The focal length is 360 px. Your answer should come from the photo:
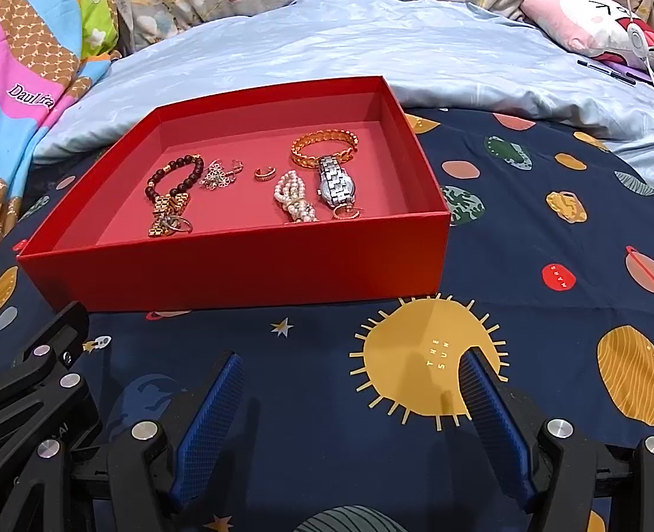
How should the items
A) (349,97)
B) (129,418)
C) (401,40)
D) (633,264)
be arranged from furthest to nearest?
(401,40) → (349,97) → (633,264) → (129,418)

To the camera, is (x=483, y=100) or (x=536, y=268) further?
(x=483, y=100)

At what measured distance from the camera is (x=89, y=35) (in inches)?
26.30

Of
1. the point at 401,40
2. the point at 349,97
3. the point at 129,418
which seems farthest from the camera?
the point at 401,40

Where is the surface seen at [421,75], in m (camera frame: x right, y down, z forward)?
(0.106, -0.221, 0.370)

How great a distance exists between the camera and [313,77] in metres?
0.384

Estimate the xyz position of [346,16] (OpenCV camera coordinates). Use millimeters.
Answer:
(41, -663, 805)

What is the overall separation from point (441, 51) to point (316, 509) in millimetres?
600

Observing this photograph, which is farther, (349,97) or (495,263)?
(349,97)

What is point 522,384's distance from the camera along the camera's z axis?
135 millimetres

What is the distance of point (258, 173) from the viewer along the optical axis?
28.5 centimetres

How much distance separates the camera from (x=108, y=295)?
176 mm

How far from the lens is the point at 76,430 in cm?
8.3

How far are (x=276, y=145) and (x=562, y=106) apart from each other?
0.328 meters

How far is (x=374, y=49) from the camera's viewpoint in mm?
492

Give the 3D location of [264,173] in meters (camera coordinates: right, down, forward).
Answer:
(-0.051, -0.075, 0.287)

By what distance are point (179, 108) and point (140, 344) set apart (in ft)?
0.876

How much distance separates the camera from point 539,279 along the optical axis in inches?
6.89

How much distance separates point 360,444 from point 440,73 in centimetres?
41.5

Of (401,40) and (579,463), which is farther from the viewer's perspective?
(401,40)

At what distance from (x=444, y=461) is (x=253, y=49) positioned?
66.8 centimetres

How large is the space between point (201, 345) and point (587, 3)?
1105mm

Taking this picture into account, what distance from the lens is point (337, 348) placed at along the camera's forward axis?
0.520ft
